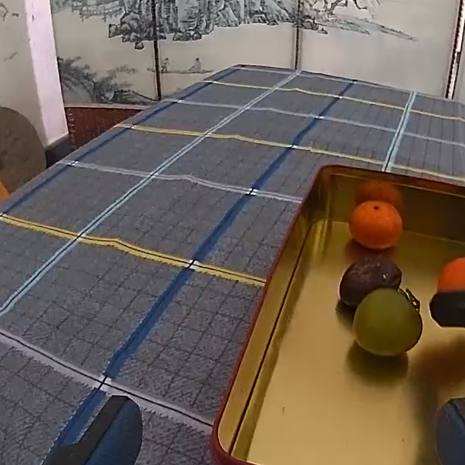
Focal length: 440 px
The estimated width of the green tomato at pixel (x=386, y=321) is 3.7 cm.
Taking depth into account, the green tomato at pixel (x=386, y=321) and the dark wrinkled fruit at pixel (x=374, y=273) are 4.2 cm apart.
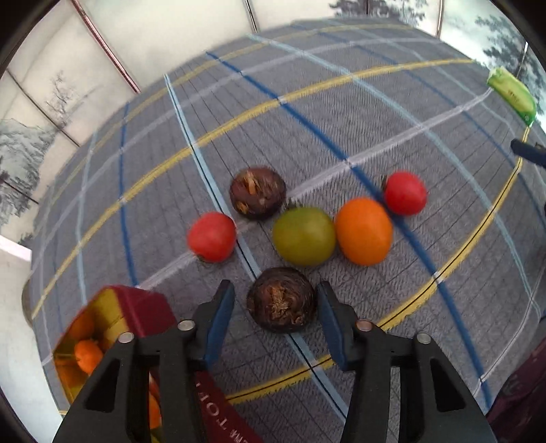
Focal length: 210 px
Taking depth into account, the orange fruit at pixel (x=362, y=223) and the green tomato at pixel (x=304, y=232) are 3.2 cm apart.
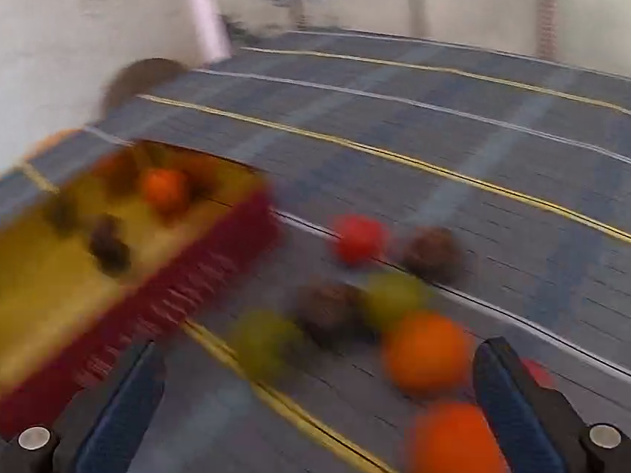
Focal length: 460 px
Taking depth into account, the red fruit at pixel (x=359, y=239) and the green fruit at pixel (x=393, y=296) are 5.7 cm apart.
